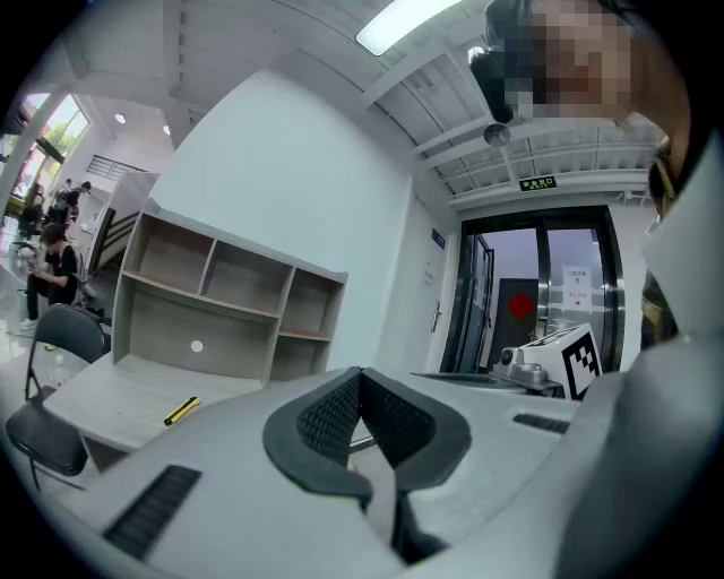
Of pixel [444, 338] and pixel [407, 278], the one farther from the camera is pixel [444, 338].
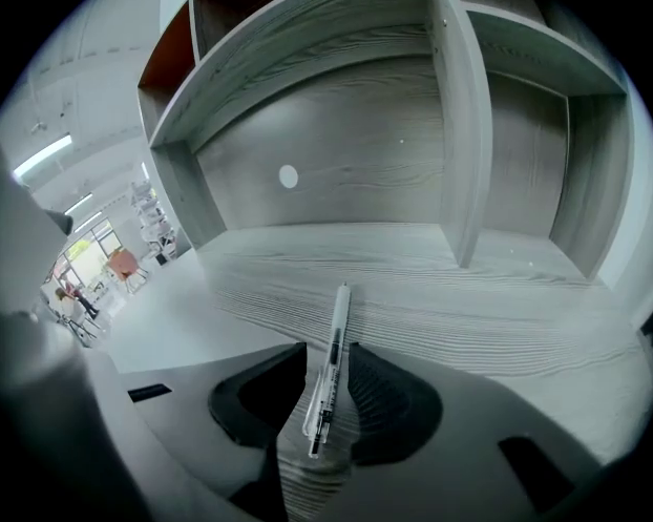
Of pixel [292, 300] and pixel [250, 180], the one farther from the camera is pixel [250, 180].
